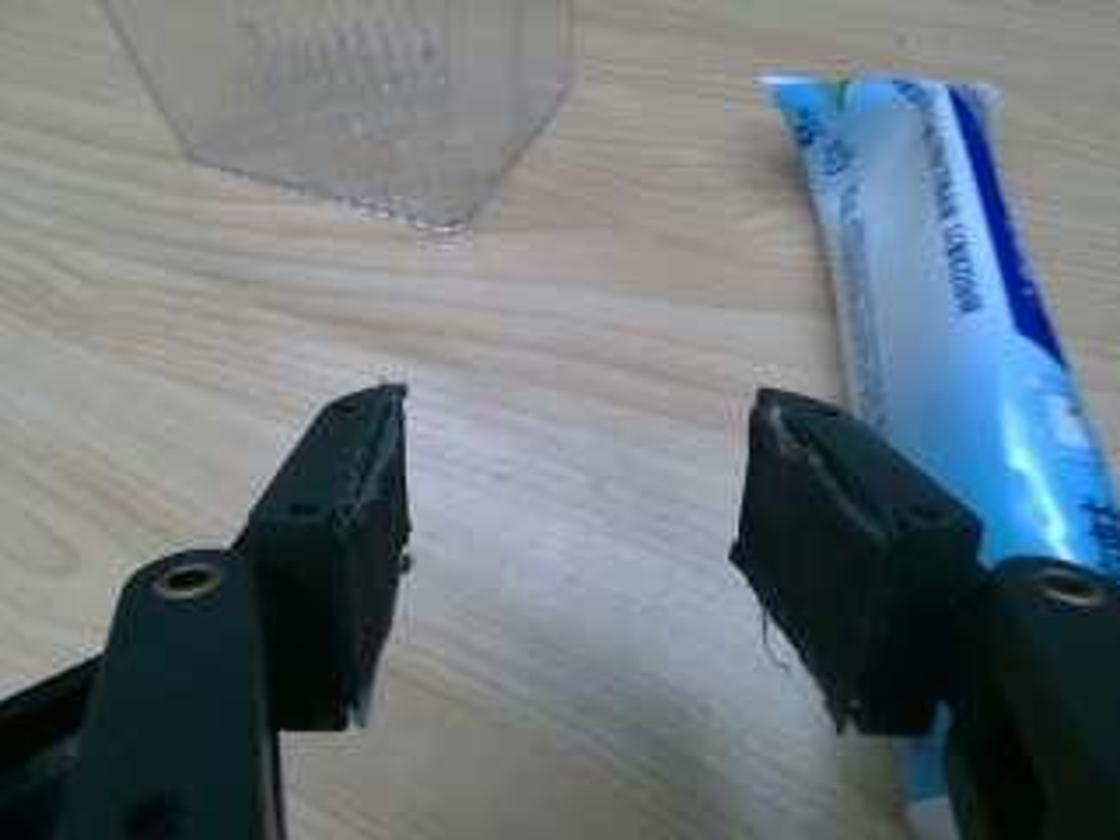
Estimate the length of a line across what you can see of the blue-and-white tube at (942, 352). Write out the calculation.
Real size ≈ 3.5 cm
Edge pixels: (853, 381), (1047, 320)
Size in the image = sqrt((1047 - 853)^2 + (381 - 320)^2) = 203 px
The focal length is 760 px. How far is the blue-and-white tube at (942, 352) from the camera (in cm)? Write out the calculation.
Distance = focal length * real size / size in the image = 760 * 3.5 / 203 = 13.1 cm
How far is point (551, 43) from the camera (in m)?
0.214
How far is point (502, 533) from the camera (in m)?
0.153
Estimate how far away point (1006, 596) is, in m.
0.066
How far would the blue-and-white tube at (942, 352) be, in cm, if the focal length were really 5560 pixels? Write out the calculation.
Distance = focal length * real size / size in the image = 5560 * 3.5 / 203 = 95.9 cm
